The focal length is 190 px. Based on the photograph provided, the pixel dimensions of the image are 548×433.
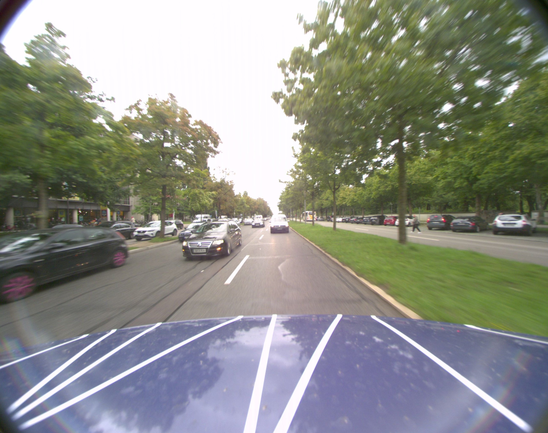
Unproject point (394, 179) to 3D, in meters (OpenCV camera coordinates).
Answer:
(18.40, -6.04, 29.72)

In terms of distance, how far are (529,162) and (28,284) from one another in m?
25.4

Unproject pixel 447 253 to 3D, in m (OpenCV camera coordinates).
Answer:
(5.76, 1.16, 6.41)

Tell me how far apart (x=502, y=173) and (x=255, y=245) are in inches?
788

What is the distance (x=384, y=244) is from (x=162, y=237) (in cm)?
1396

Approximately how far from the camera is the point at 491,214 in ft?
93.9

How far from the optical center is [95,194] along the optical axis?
65.1 ft

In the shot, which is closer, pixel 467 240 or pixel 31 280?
pixel 31 280

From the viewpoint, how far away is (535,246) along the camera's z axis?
10034 millimetres

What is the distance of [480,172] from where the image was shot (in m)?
17.1

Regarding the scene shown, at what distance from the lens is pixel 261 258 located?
7916 millimetres

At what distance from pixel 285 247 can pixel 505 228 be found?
17.2 m

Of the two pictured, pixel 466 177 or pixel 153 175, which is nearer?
pixel 153 175

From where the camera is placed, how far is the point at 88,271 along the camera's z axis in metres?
5.49

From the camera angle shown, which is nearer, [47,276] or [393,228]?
[47,276]

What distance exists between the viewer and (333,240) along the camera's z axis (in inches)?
429

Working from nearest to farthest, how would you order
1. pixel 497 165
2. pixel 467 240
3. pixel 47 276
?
pixel 47 276 → pixel 467 240 → pixel 497 165

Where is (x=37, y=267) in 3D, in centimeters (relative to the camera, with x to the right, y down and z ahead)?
(-534, 109, 432)

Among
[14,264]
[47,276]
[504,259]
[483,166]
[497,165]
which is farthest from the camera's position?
[483,166]

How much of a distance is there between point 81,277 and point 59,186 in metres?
20.9

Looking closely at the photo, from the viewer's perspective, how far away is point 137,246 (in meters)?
11.8

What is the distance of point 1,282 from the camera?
3.73m

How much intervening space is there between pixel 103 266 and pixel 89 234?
107cm
